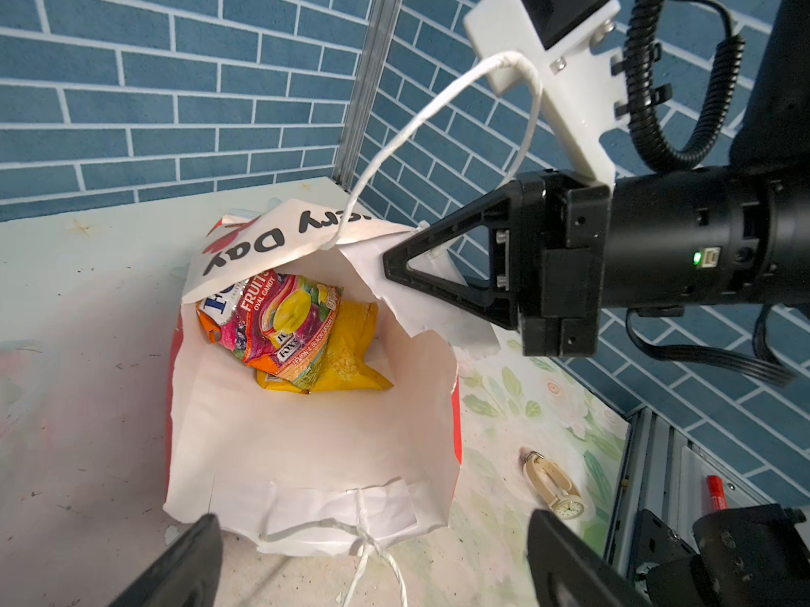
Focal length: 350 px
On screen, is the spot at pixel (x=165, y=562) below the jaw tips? Yes.
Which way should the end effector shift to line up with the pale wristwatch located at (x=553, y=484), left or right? I'd say right.
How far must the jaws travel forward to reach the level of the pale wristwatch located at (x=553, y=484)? 22.4 cm in the pointing direction.
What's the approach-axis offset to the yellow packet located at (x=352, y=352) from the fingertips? 26.5 cm.
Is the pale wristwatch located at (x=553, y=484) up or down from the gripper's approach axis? Move down.
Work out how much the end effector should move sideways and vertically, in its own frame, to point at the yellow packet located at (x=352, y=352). Move 1.9 cm to the left and 10.6 cm down.
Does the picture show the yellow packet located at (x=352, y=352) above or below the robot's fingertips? In the picture, the yellow packet located at (x=352, y=352) is above the robot's fingertips.
